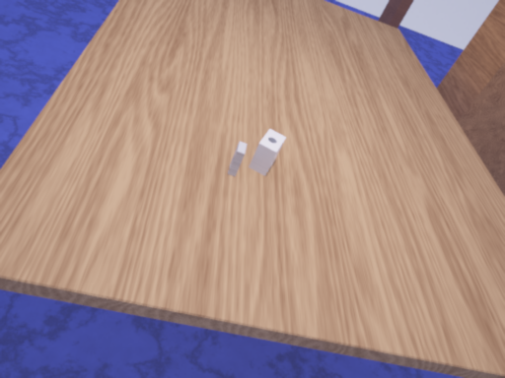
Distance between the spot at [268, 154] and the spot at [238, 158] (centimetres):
6.4 centimetres
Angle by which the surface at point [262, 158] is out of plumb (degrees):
0°
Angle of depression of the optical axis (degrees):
39°
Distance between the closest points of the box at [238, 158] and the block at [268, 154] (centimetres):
2.4 centimetres
